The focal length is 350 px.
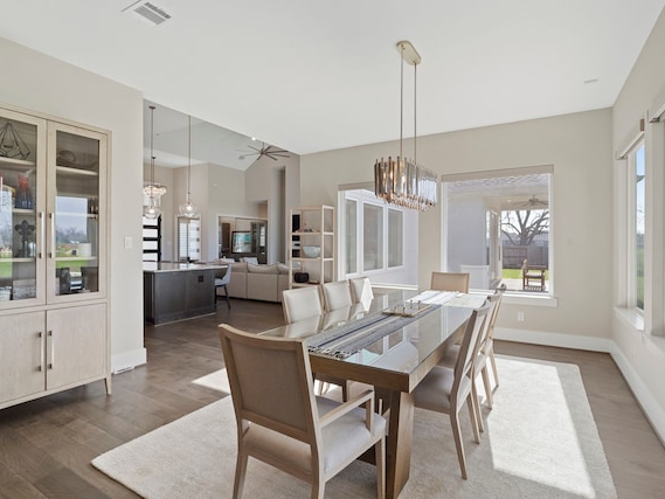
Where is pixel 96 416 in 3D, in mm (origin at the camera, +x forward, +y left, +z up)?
(2594, 1702, -1206)

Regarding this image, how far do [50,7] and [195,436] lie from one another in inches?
116

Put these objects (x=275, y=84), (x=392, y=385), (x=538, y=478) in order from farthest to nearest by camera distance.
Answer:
(x=275, y=84) > (x=538, y=478) > (x=392, y=385)

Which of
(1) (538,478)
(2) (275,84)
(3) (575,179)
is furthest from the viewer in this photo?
(3) (575,179)

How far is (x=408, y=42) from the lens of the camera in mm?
2658

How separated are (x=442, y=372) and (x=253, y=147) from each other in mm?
8215

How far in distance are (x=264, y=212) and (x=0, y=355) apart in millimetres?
9849

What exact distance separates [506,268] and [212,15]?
4.30 metres

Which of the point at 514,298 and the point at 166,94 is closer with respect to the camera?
the point at 166,94

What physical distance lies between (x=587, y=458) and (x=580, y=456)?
34 millimetres

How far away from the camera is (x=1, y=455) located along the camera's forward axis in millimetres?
2127

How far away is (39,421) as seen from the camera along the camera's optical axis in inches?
100

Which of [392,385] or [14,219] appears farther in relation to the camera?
[14,219]

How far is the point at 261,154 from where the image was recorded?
9.55 m

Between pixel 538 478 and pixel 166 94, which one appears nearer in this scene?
pixel 538 478

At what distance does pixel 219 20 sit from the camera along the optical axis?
2448mm

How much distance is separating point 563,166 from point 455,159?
4.21 feet

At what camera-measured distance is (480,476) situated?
1.87 metres

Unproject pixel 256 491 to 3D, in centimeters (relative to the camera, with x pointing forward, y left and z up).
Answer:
(178, 38, -121)

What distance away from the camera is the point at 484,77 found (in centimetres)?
322

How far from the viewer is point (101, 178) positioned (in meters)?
2.93

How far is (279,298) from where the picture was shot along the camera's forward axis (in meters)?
7.14

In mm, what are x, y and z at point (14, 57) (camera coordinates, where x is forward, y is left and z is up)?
(2784, 2447, 1478)
